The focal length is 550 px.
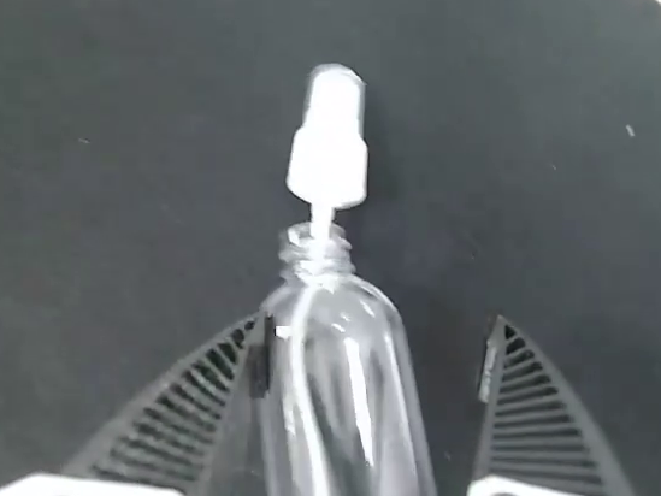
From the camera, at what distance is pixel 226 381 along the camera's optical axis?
10.6cm

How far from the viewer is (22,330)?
17.1 centimetres

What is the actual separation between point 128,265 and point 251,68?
0.08 m

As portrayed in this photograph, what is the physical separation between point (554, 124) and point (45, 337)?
185mm

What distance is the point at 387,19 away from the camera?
202mm

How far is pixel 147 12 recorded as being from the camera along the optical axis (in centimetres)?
19.8

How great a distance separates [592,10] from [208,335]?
18.4 centimetres

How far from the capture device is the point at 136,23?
0.644ft

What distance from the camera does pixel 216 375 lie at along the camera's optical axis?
0.11 metres

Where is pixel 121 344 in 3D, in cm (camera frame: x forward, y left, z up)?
(17.2, 6.6, -3.1)

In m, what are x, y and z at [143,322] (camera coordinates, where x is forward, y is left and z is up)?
(0.175, 0.060, -0.024)

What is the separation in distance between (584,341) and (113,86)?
0.18 meters

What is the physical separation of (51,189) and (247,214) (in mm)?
65

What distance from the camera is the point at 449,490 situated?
0.546 feet

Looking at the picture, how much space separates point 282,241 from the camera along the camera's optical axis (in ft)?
0.60

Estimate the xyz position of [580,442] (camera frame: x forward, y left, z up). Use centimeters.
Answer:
(9.1, -4.1, -3.2)

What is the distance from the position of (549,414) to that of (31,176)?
0.558ft

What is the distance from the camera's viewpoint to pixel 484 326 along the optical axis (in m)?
0.18
